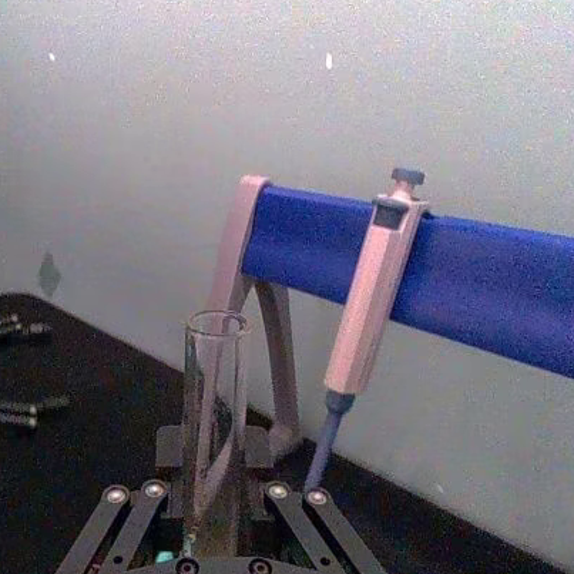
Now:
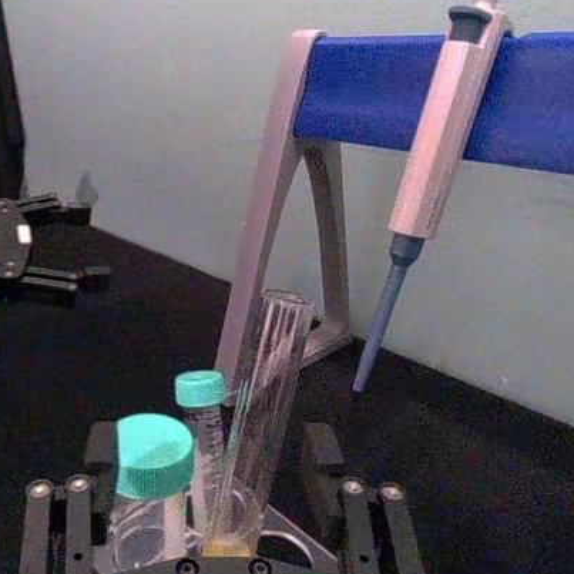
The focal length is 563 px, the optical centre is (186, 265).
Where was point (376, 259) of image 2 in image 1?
[324, 369]
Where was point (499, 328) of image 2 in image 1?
[435, 443]
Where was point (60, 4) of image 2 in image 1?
[27, 97]
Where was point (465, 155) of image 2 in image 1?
[391, 317]
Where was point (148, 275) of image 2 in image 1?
[109, 367]
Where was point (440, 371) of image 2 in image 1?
[384, 477]
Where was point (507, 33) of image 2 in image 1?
[425, 215]
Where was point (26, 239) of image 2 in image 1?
out of view
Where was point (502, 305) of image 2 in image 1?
[436, 422]
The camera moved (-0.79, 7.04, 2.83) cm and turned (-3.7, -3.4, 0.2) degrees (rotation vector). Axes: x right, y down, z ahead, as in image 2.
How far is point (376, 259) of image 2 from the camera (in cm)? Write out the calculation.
Match in image 1: (324, 369)
Lens distortion: small
Without the rotation = (324, 369) rotated by (3.7, 3.4, -0.2) degrees = (359, 333)
Parallax in y = 333 − 259 = 74 px
Pixels from centre = 333 − 265 = 68 px
Depth = (focal length × move down − pixels from centre × move ahead) / parallax = (563 × 7.04 − 68 × 2.83) / 74 = (3963.52 − 192.44) / 74 = 3771.08 / 74 = 51.0 cm
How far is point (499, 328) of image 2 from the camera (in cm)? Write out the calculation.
Match in image 1: (435, 443)
Lens distortion: small
Without the rotation = (435, 443) rotated by (3.7, 3.4, -0.2) degrees = (472, 407)
Parallax in y = 407 − 328 = 79 px
Pixels from centre = 407 − 265 = 142 px
Depth = (focal length × move down − pixels from centre × move ahead) / parallax = (563 × 7.04 − 142 × 2.83) / 79 = (3963.52 − 401.86) / 79 = 3561.66 / 79 = 45.1 cm
